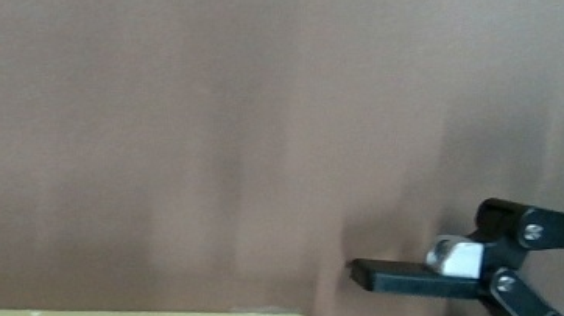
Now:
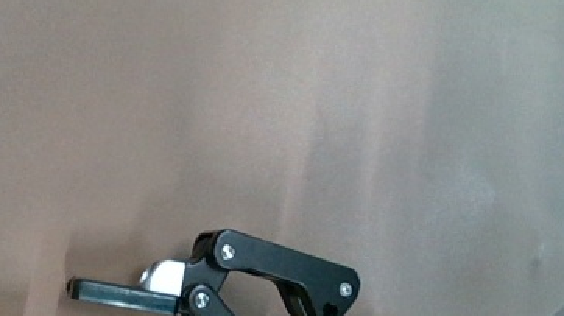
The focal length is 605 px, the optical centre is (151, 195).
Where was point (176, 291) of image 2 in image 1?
[474, 274]
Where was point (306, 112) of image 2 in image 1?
out of view
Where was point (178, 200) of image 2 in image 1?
[444, 163]
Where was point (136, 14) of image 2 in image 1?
out of view
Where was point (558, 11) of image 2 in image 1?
out of view
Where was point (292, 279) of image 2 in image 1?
out of view
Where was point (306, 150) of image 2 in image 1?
out of view
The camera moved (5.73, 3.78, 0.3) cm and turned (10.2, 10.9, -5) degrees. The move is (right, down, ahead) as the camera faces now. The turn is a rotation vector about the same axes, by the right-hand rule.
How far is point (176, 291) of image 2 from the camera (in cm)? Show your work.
Same point in image 1: (474, 274)
Lens distortion: small
With the camera's turn undone = (474, 274) rotated by (-10.2, -10.9, 5) degrees = (336, 399)
Parallax in x = 336 − 176 = 160 px
Pixels from centre = 336 − 151 = 185 px
Depth = (focal length × move right − pixels from centre × move ahead) / parallax = (605 × 5.73 − 185 × 0.3) / 160 = (3466.65 − 55.5) / 160 = 3411.15 / 160 = 21.3 cm
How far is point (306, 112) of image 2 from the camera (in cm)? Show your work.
Same point in image 1: out of view, so can't triangulate
Depth by eye ≈ 29.6 cm
